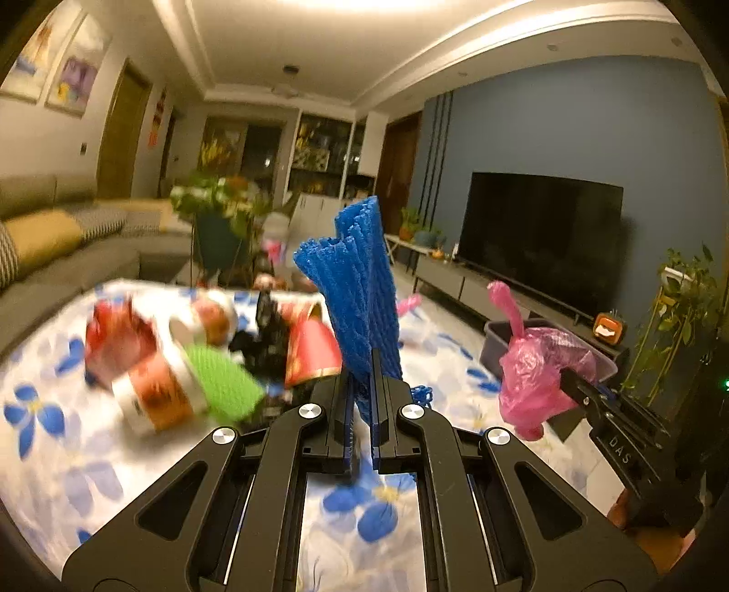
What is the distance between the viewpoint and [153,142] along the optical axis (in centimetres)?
265.3

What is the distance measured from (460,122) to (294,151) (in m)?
3.148

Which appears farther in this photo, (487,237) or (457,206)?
(457,206)

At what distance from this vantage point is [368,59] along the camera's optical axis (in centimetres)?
256.2

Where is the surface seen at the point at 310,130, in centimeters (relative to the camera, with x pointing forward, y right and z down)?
(448.6, -96.7, -296.3)

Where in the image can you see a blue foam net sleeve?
(358,292)

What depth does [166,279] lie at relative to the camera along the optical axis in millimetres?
1353

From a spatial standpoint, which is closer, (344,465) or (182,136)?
(344,465)

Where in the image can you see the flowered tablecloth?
(59, 456)

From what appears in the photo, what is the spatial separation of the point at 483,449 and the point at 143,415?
245mm

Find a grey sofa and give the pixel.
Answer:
(61,272)

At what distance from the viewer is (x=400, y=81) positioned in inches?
116.10

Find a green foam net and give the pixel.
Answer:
(219,378)

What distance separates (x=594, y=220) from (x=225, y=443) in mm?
1909

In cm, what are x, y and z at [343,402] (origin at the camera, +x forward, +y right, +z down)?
(8.9, -0.6, 3.8)

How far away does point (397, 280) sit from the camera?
3.035m

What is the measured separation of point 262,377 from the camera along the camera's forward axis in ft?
0.979

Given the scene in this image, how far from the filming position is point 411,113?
3.589 metres

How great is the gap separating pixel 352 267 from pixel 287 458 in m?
0.067

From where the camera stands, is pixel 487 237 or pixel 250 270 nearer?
pixel 250 270

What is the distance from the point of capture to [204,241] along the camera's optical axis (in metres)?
0.644
